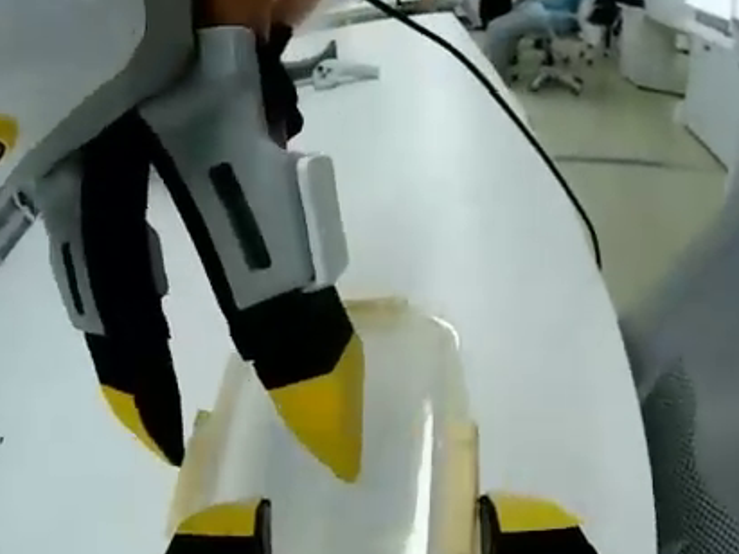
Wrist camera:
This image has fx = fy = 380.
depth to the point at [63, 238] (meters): 0.10
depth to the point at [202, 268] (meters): 0.35
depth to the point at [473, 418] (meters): 0.20
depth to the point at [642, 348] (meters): 0.20
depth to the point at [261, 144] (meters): 0.08
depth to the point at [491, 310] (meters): 0.25
